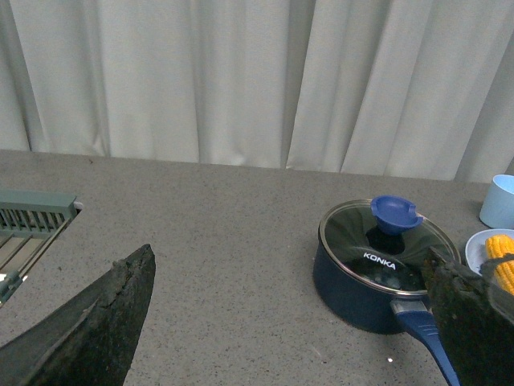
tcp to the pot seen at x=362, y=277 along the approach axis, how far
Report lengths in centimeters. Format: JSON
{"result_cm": 18}
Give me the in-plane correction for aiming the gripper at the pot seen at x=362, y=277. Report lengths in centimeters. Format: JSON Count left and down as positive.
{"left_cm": -11, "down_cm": 19}
